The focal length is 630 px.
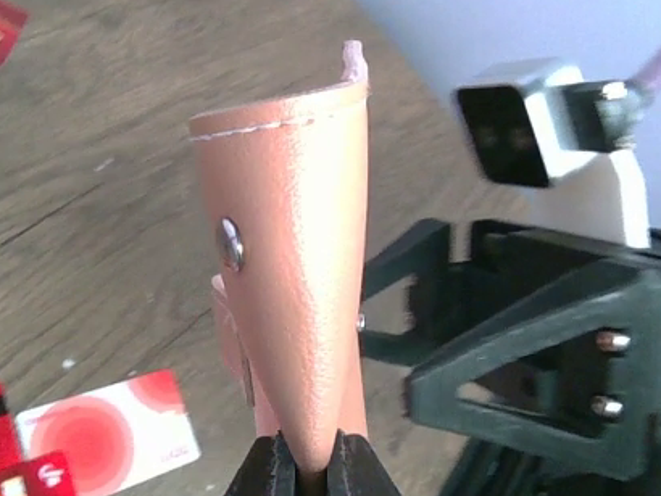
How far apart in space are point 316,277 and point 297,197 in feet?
0.034

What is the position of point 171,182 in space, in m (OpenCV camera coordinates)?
(-0.107, -0.044, 0.420)

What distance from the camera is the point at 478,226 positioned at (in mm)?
282

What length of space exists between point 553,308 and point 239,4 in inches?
17.20

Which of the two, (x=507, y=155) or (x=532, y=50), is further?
(x=532, y=50)

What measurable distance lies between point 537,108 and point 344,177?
0.499 feet

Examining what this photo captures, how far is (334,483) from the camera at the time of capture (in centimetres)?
7.5

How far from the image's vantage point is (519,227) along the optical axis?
0.869 ft

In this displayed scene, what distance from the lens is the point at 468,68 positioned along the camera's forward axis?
0.659 m

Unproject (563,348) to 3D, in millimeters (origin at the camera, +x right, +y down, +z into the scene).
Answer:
(75, 32, 206)

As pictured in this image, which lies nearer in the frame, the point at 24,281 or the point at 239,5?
the point at 24,281

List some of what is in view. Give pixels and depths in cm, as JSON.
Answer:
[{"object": "card holder", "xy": [294, 255], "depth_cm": 7.8}]

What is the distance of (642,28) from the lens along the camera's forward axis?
55.7 centimetres

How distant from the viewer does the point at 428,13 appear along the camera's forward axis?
652 mm

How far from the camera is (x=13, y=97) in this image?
0.383 metres

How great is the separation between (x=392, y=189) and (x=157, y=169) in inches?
8.08

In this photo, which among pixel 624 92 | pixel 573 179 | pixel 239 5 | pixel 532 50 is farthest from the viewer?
pixel 532 50

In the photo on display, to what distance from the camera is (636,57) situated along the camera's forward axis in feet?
1.871
